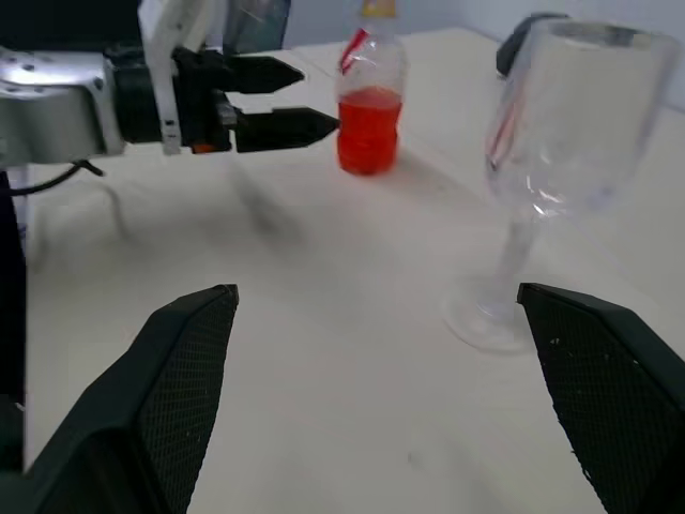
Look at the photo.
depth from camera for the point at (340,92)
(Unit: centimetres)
roughly 36.5 cm
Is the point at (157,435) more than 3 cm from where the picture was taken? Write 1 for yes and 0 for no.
1
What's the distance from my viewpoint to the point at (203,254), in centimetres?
roughly 32.0 cm
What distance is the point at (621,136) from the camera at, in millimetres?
roughly 166 mm
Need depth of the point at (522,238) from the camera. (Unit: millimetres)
roughly 232 mm
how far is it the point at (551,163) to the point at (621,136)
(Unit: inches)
roughly 1.0 in
